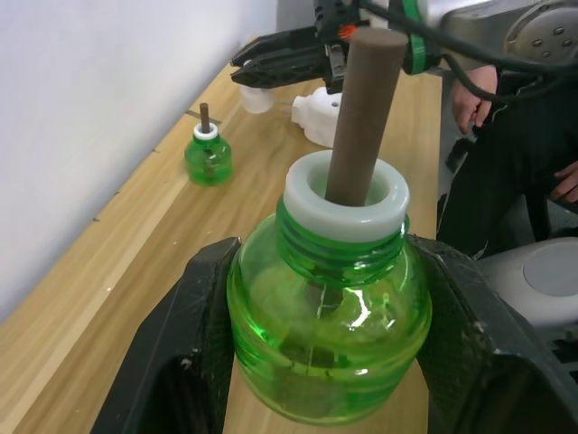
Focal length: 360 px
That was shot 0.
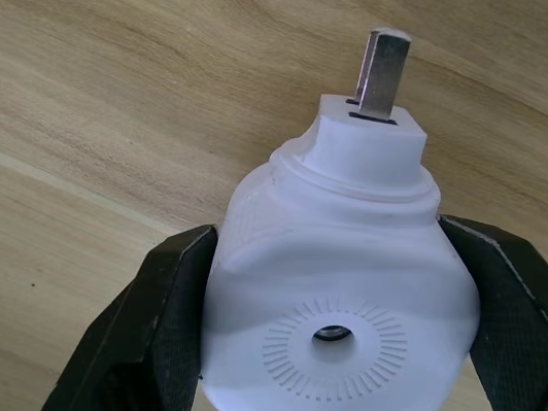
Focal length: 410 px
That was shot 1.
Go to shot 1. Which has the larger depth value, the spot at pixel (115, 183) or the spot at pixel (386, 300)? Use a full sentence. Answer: Depth comparison of the spot at pixel (115, 183) and the spot at pixel (386, 300): the farther is the spot at pixel (115, 183).
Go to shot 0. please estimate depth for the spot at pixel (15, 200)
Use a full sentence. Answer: Seen from the camera, the spot at pixel (15, 200) lies at a depth of 234 mm.
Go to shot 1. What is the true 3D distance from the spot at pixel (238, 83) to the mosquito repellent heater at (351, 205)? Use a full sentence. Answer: Between the spot at pixel (238, 83) and the mosquito repellent heater at (351, 205), the distance is 51 mm.
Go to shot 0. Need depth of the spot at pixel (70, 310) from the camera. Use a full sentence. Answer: The spot at pixel (70, 310) has a depth from the camera of 256 mm.
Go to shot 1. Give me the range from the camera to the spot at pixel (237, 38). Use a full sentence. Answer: Looking through the camera, the spot at pixel (237, 38) is about 101 mm away.
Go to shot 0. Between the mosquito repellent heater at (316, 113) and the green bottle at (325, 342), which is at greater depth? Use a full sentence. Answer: Depth comparison of the mosquito repellent heater at (316, 113) and the green bottle at (325, 342): the farther is the mosquito repellent heater.
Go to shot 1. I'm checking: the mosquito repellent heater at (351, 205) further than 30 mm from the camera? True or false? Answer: true
